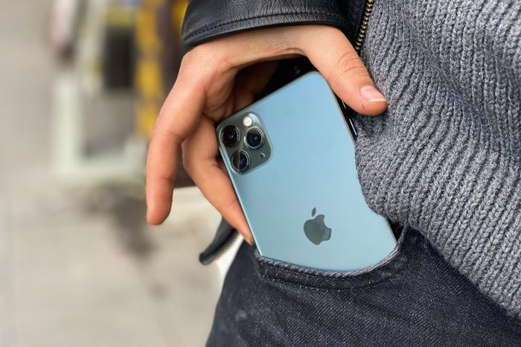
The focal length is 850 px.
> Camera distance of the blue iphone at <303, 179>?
48 centimetres
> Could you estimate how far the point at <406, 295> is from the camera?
44 centimetres
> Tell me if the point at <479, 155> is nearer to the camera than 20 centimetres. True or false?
False
